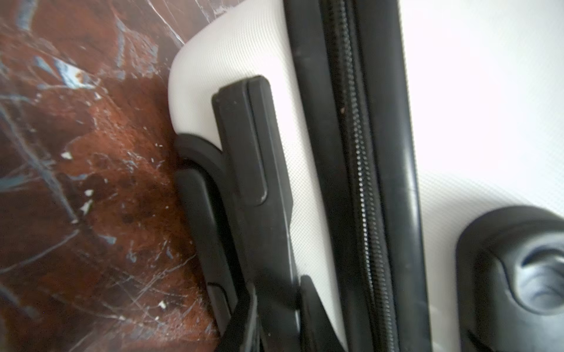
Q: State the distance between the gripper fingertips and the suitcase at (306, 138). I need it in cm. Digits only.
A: 6.7
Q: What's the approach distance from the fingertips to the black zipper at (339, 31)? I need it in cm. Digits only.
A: 1.7
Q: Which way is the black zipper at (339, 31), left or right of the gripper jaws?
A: right
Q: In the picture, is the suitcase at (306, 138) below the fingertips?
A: no
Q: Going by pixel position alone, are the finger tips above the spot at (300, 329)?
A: yes
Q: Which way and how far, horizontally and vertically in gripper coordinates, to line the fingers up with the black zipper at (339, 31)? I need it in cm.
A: right: 2.0, up: 9.8
